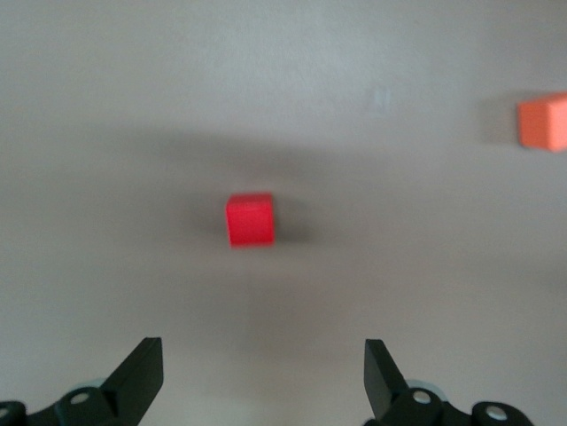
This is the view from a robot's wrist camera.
I want to know how far the point at column 138, row 259 is from the camera. Measure in cm. No need to be exact. 43 centimetres.
Work out which of the point at column 548, row 306 and the point at column 415, row 103 is closer to the camera. The point at column 415, row 103.
Could you tell me how far apart the point at column 138, row 259 and the point at column 104, row 348 really are, in cm? No need to be exact. 15 centimetres.
